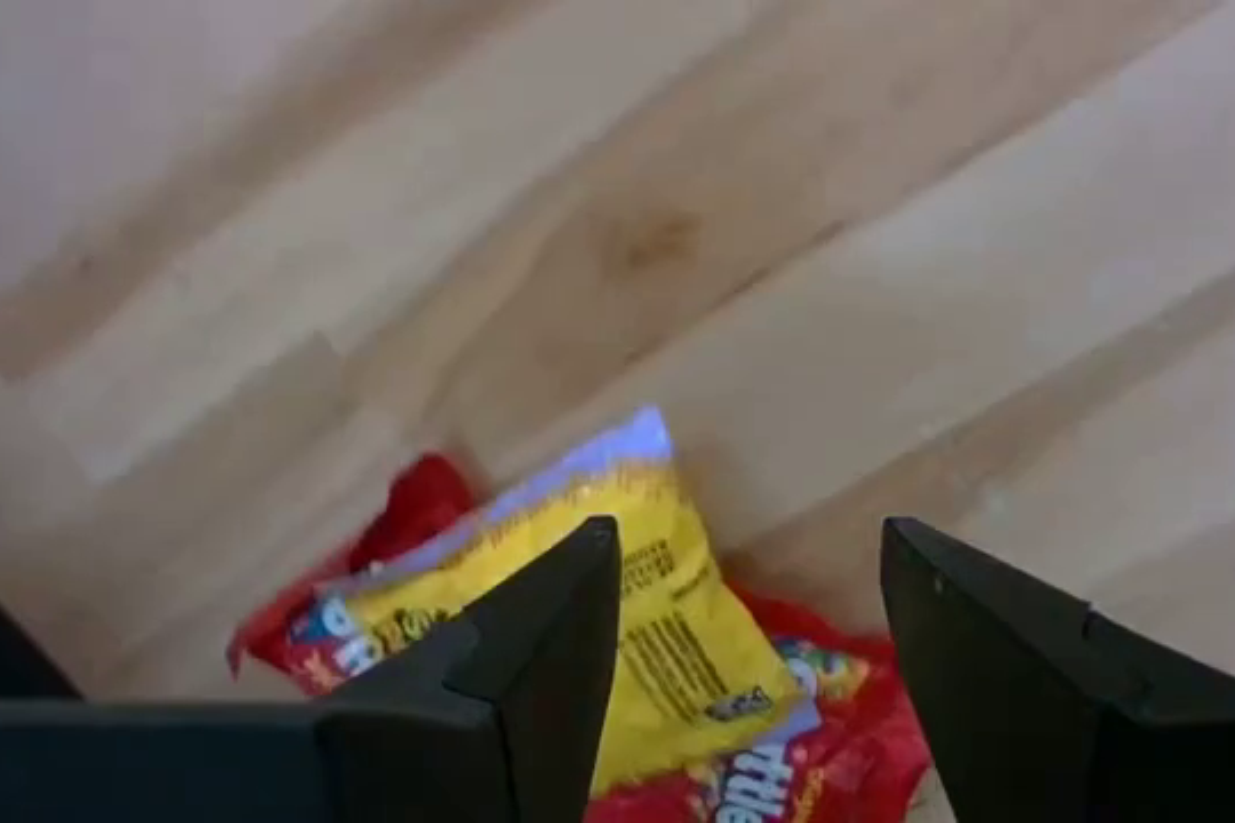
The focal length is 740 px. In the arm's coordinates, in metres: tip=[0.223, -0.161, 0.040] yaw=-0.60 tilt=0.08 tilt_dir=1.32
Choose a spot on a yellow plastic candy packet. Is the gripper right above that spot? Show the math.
Yellow plastic candy packet: at (707, 689)
Going straight down, the gripper lands at: (741, 448)
Error right in the picture ≈ -0.007 m
Error up in the picture ≈ -0.043 m
Picture right, in the arm's axes = (cos(yaw), sin(yaw)) = (cos(-0.60), sin(-0.60)) = (0.825, -0.565)
Picture up, in the arm's axes = (-sin(yaw), cos(yaw)) = (0.565, 0.825)
Move = error right * picture right + error up * picture up = -0.007 * (0.825, -0.565) + (-0.043) * (0.565, 0.825) = (-0.030, -0.032) m
New position = tip + move = (0.223, -0.161) + (-0.030, -0.032) = (0.193, -0.193) m
Length of the move = sqrt((-0.030)^2 + (-0.032)^2) = 0.044 m
Lined up (within 0.02 m)? 0.044 >= 0.02, so no
